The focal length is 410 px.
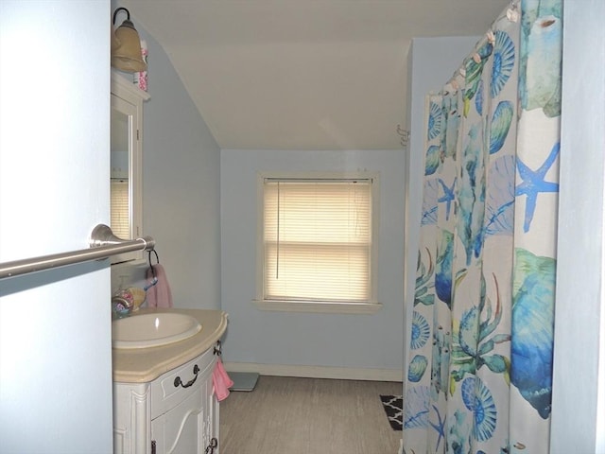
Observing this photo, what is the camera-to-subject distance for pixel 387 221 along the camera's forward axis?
3.46m

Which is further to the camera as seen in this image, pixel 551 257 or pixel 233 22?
pixel 233 22

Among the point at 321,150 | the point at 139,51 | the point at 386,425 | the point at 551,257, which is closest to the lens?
the point at 551,257

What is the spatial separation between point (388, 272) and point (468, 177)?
2.15 meters

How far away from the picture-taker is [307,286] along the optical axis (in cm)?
358

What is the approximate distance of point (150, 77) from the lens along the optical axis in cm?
234

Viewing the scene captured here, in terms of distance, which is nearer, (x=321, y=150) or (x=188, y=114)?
(x=188, y=114)

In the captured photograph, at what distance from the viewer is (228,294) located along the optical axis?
3.62m

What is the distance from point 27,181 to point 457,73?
1.63 m

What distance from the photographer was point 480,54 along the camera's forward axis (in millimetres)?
1334

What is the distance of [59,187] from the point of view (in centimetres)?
57

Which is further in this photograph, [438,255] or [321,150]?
[321,150]

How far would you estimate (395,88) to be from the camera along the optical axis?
8.95 ft

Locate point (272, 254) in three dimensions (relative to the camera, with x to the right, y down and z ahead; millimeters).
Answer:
(-260, 243, 3596)

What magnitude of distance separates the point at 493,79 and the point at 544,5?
24cm

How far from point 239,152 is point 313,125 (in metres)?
0.77

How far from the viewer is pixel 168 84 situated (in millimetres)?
2572

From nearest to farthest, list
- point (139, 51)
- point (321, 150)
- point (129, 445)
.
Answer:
1. point (129, 445)
2. point (139, 51)
3. point (321, 150)

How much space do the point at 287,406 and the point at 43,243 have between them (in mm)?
2801

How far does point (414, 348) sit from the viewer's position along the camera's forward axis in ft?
6.75

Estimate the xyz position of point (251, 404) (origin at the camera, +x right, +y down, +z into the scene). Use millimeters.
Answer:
(-372, 1304, 3035)

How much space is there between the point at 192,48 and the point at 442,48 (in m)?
1.45

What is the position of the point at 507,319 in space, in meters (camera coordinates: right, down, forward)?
(0.55, 0.25, 1.11)
